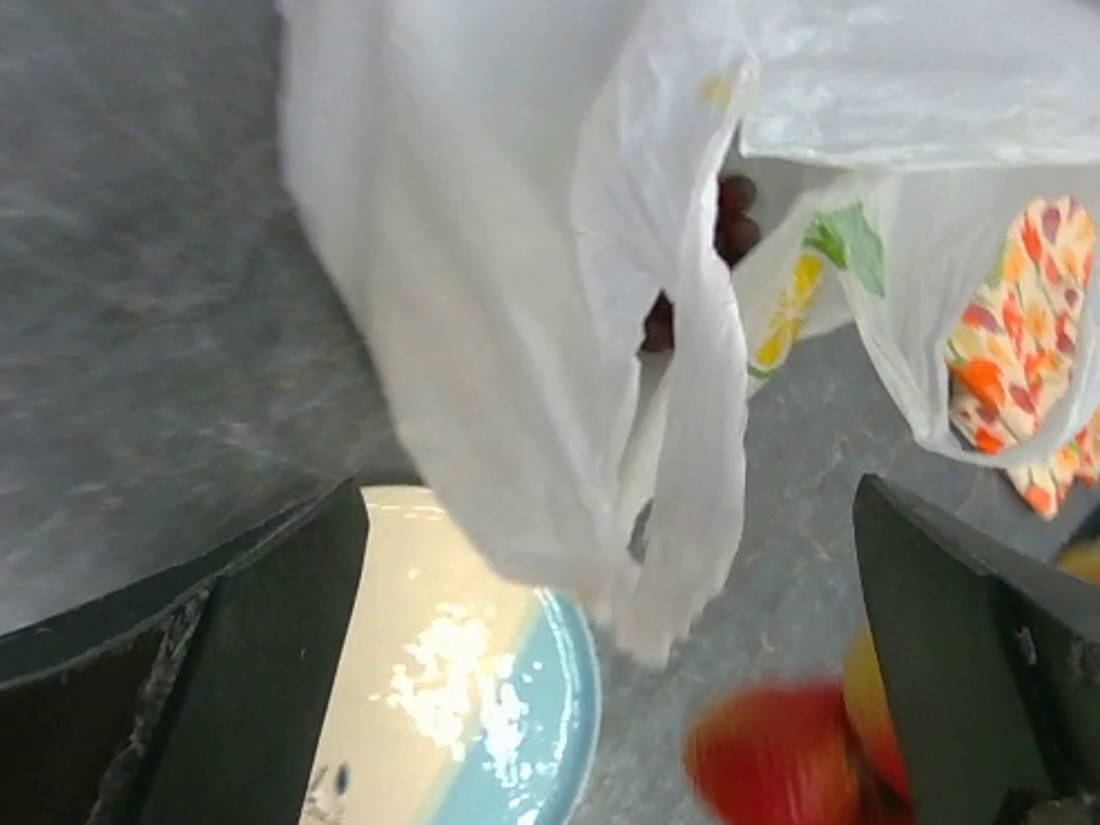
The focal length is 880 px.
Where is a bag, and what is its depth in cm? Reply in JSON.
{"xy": [538, 41], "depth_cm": 31.1}
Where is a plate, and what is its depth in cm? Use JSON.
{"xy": [462, 712], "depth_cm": 40.5}
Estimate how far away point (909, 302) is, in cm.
39.3
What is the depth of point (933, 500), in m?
0.596
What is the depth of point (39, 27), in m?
0.347
